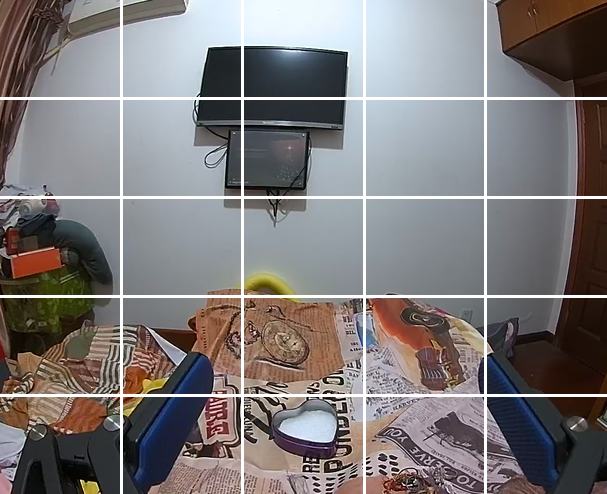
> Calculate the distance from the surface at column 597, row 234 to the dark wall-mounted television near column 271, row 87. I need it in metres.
approximately 2.17 metres
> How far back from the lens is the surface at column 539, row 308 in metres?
approximately 1.81 metres
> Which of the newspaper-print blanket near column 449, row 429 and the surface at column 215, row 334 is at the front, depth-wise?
the newspaper-print blanket near column 449, row 429
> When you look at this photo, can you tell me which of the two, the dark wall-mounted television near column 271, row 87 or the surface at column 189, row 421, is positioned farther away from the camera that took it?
the dark wall-mounted television near column 271, row 87
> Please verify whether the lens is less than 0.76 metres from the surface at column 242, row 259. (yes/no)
no
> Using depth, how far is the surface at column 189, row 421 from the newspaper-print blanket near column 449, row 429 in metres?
approximately 0.44 metres
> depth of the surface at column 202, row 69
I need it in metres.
approximately 1.47 metres
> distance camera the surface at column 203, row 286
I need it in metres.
approximately 1.63 metres
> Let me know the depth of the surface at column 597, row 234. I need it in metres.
approximately 1.39 metres
